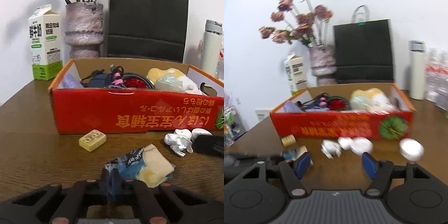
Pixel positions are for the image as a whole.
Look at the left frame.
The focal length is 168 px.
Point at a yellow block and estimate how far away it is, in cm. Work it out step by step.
Location: (92, 139)
Edge pixels: (82, 147), (103, 133)
Size in the image = √((103 - 82)² + (147 - 133)²) = 25 px
Actual size ≈ 3.4 cm
Depth = focal length · actual size / size in the image = 168 · 3.4 / 25 = 22.8 cm
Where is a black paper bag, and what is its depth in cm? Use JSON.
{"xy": [147, 22], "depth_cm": 42.7}
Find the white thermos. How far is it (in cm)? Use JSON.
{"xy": [211, 47], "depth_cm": 41.3}
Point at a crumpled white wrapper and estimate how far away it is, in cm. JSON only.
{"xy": [178, 141], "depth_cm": 20.8}
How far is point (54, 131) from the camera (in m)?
0.244
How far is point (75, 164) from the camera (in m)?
0.192
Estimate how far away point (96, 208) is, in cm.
14.6
